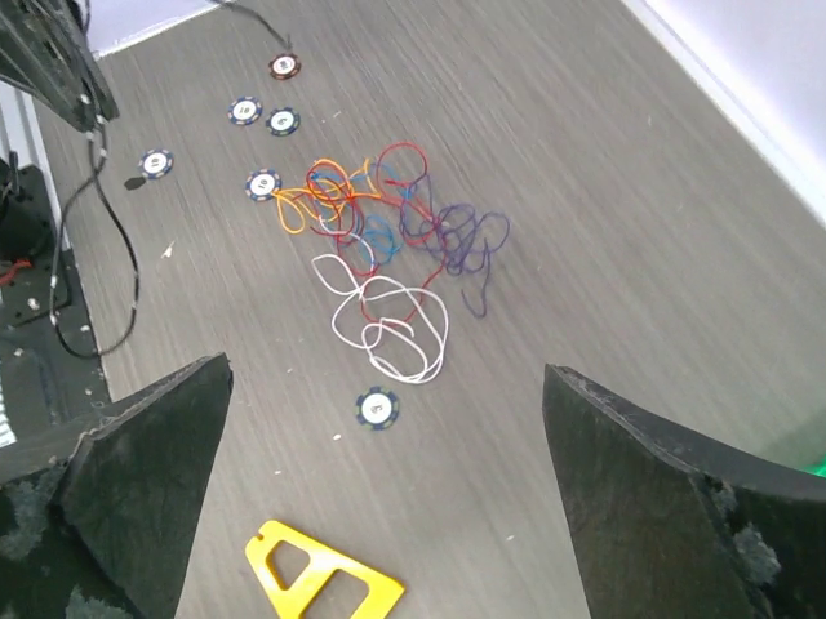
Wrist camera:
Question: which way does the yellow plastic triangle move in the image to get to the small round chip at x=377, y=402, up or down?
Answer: Up.

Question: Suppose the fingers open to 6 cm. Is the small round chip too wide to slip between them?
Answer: No.

